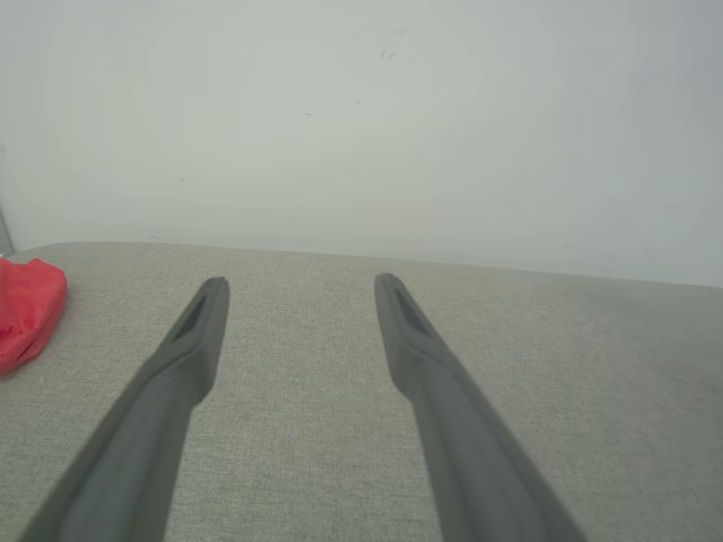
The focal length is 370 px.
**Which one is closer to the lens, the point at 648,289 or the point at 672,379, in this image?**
point at 672,379

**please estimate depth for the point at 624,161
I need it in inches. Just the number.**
25.6

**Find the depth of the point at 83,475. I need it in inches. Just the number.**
2.0

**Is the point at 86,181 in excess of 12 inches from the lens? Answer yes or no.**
Yes.

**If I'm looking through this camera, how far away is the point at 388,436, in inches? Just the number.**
9.9

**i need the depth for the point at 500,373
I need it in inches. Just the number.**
12.7

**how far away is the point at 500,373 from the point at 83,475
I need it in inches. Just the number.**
12.5

